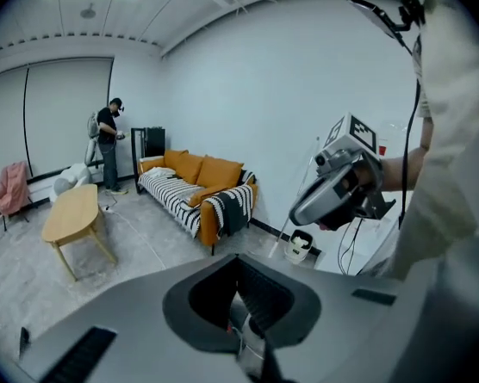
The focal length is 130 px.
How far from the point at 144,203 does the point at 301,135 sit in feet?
6.90

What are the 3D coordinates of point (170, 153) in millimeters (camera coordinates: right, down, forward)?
(-1071, -592, 1829)

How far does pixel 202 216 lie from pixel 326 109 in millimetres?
1261

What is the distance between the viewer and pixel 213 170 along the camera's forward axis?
134.2 centimetres

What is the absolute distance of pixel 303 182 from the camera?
112.0cm

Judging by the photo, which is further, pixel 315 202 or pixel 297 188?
pixel 297 188

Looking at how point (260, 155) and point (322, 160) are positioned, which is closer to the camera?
point (322, 160)

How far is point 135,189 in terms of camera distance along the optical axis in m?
1.95

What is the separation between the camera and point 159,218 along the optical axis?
1.42 metres

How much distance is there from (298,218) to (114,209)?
2.16 m

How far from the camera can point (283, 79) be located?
3.054 ft

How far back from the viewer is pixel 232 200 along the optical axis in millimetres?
988

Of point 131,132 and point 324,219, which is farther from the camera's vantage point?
point 131,132

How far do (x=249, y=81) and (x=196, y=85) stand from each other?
3.080ft

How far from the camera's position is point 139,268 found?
0.79 metres

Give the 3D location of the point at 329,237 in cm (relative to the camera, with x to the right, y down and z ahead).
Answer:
(87.0, 43.4, 107.8)

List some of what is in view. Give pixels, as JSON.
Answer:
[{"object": "person", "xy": [110, 144]}, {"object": "pink cloth", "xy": [11, 188]}]

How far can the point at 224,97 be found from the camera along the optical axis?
4.387ft
